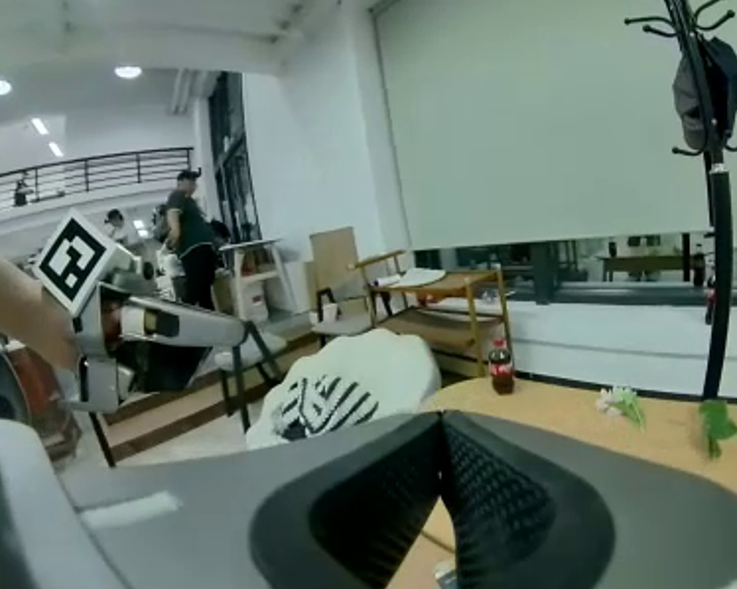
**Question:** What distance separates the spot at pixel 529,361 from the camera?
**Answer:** Roughly 133.5 centimeters.

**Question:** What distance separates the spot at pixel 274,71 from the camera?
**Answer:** Roughly 241.1 centimeters.

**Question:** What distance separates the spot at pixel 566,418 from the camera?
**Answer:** Roughly 55.7 centimeters.

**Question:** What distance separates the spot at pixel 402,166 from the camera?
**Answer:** Roughly 187.0 centimeters.

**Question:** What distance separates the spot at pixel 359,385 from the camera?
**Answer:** Roughly 126.2 centimeters.

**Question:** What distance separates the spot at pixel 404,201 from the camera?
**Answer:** Roughly 195.3 centimeters.

